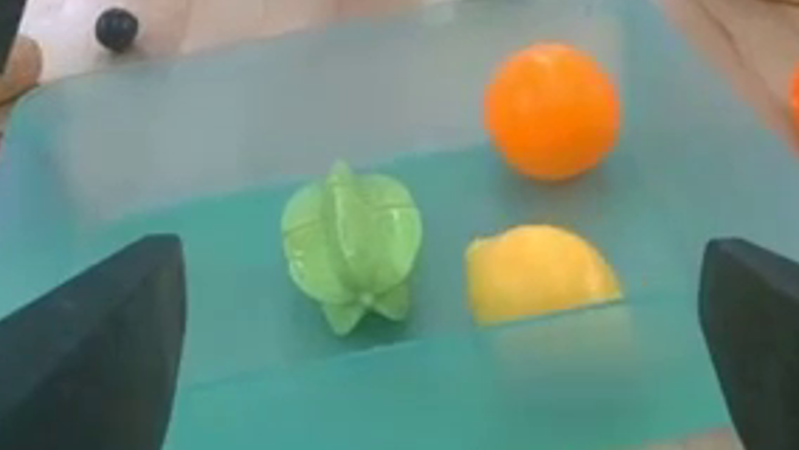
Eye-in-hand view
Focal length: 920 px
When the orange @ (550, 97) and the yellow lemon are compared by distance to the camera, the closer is the yellow lemon.
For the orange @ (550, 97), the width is 51 mm.
